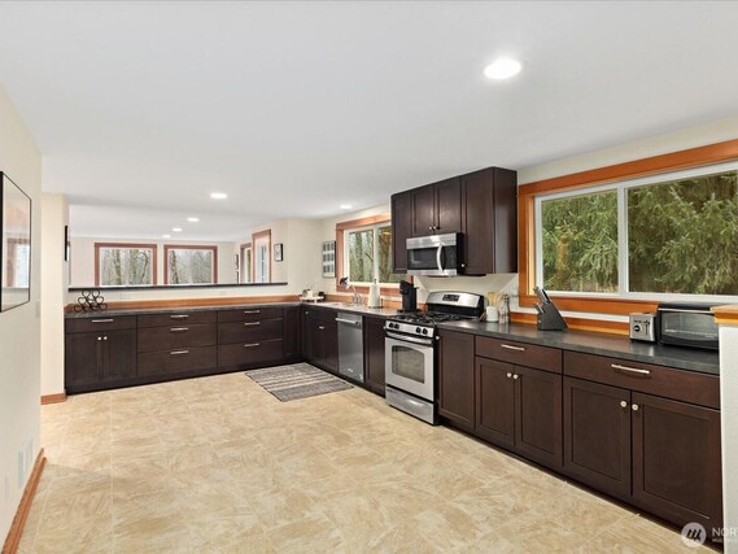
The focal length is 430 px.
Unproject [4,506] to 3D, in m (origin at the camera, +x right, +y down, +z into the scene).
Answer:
(-1.71, 1.08, 2.08)

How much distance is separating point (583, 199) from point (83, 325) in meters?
5.23

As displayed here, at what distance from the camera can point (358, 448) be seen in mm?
3250

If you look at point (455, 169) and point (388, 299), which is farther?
point (388, 299)

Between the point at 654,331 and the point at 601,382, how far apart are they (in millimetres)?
487

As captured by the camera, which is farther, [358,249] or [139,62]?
[358,249]

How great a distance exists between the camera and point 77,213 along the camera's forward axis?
6394mm

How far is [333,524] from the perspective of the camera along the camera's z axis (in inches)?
89.8

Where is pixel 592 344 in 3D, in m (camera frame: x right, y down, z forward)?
(1.36, 0.41, 2.55)

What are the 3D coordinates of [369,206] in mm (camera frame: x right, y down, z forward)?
(6, -936, 5720)

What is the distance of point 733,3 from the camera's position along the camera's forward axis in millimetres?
1419

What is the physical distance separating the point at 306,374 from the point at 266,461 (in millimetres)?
2509

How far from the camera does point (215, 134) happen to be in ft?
9.34

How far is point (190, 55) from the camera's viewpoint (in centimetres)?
180

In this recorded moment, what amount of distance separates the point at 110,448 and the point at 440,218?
337 cm

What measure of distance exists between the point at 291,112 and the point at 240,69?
0.54 meters

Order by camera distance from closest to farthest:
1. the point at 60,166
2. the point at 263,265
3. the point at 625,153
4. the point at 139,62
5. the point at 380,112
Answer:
the point at 139,62 < the point at 380,112 < the point at 625,153 < the point at 60,166 < the point at 263,265

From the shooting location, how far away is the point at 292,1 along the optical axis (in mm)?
1436

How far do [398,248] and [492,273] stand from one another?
137cm

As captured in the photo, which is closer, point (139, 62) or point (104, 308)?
point (139, 62)

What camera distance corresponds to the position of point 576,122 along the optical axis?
2.57 metres

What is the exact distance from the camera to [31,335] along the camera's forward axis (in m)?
2.91

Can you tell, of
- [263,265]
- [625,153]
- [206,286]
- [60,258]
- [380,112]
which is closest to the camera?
[380,112]
